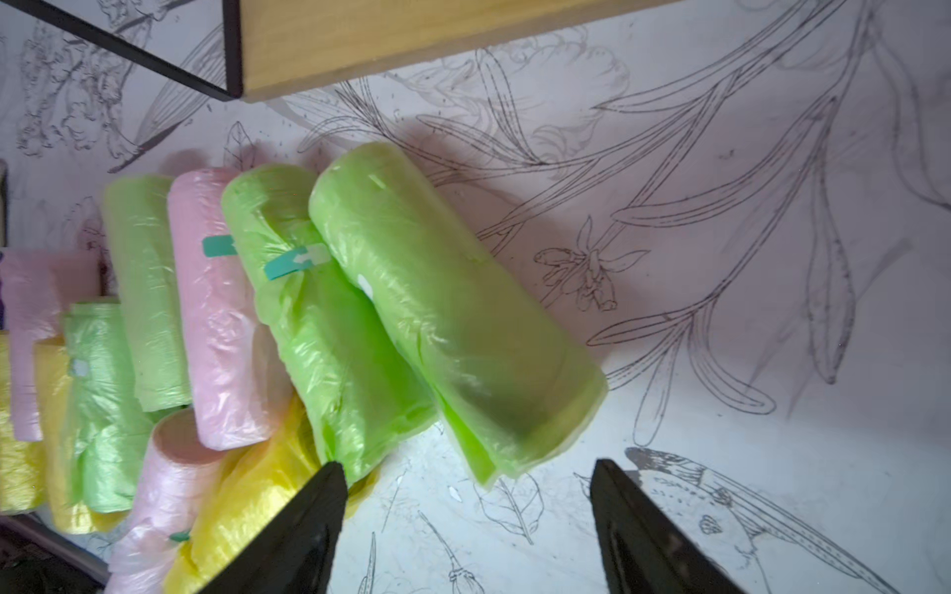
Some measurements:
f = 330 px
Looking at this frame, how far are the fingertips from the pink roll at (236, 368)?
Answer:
14.4 centimetres away.
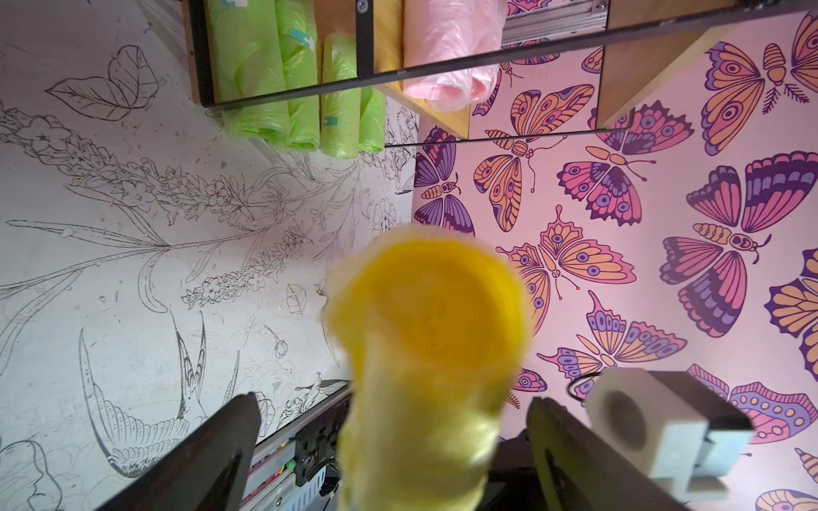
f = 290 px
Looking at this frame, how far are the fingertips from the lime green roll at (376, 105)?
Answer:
41.2 centimetres away.
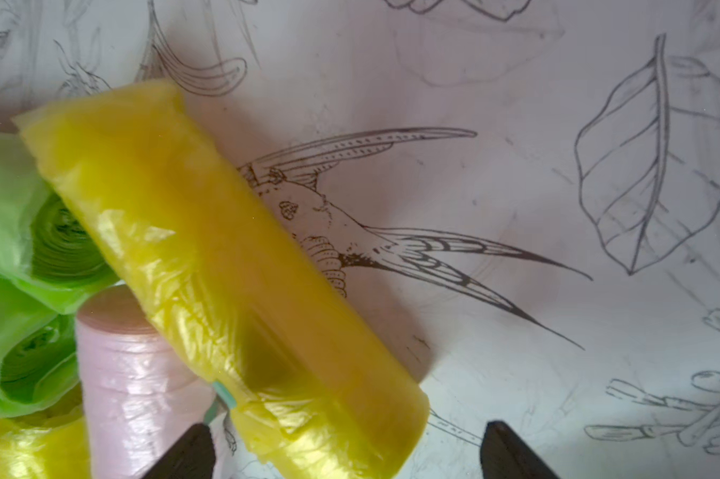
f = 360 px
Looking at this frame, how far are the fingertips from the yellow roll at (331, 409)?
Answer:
1.1 centimetres away.
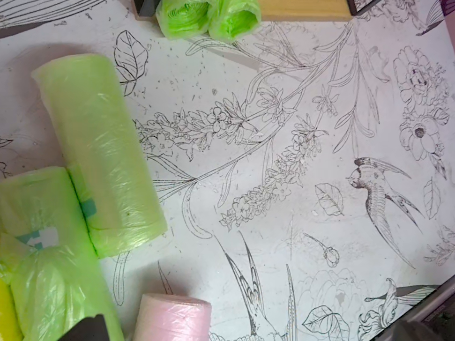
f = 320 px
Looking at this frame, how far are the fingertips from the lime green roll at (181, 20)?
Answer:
25.3 centimetres away.
